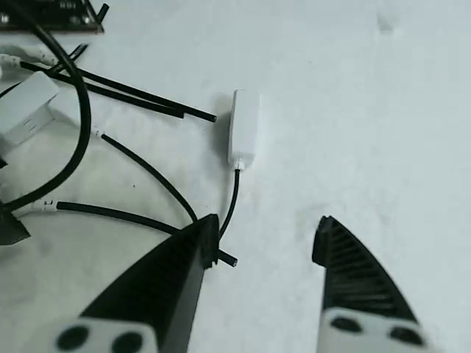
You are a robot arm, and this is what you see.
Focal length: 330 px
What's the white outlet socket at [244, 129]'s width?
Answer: Approx. 2cm
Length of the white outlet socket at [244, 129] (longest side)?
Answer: Approx. 6cm
